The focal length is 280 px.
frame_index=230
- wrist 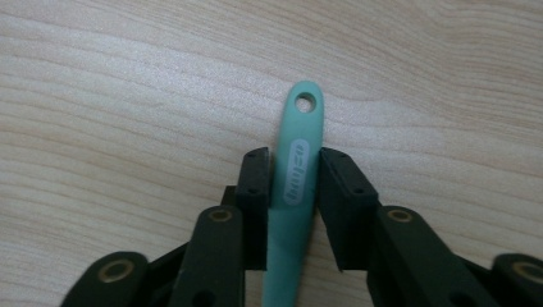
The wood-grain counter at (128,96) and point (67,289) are 8.3 centimeters apart.
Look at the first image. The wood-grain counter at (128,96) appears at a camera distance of 11.1 centimeters.
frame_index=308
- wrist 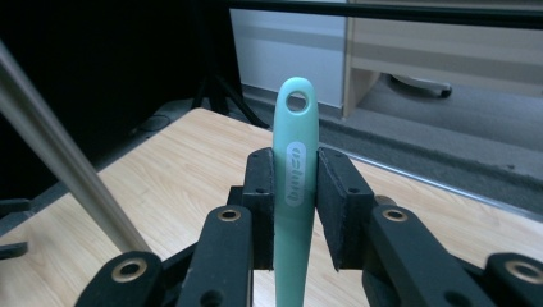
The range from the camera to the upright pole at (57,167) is 15.7 centimeters.
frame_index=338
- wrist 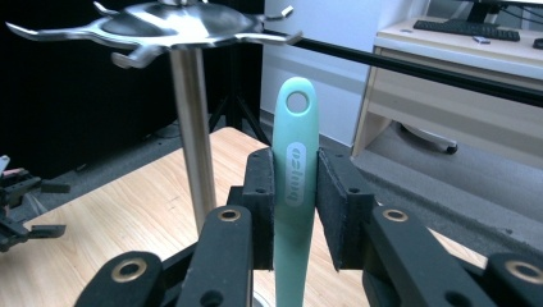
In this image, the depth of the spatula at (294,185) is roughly 10.5 centimeters.
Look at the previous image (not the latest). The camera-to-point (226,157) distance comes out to 60.1 centimeters.
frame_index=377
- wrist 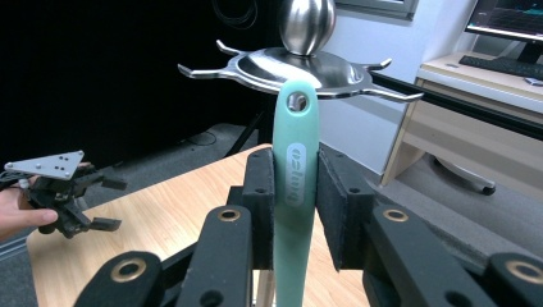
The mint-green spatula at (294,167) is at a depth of 10.0 centimeters.
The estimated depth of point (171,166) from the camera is 173.2 centimeters.
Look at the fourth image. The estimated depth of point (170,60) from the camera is 153.6 centimeters.
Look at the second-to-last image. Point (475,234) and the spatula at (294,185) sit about 154.4 centimeters from each other.
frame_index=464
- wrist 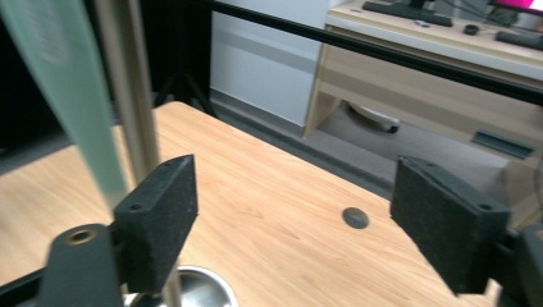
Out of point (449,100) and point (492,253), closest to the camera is point (492,253).
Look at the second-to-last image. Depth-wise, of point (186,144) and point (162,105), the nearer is point (162,105).
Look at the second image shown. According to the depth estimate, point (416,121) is 158.0 centimeters from the camera.
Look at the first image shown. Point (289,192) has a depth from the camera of 9.0 centimeters.
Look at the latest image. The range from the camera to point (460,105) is 122.8 centimeters.
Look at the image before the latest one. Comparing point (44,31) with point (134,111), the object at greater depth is point (134,111).
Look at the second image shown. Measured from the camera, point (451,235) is 41.1 centimeters away.
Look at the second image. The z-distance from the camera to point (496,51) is 107.0 centimeters.
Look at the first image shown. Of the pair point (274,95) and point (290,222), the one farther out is point (274,95).
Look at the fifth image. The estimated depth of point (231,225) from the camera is 45.8 centimeters.
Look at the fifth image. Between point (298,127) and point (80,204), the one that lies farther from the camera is point (298,127).
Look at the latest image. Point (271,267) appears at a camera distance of 40.8 centimeters.
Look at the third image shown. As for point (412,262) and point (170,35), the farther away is point (170,35).
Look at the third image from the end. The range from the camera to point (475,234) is 127.6 centimeters.
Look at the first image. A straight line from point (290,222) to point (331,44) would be 7.2 centimeters long.
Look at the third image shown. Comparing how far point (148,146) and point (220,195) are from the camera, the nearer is point (220,195).
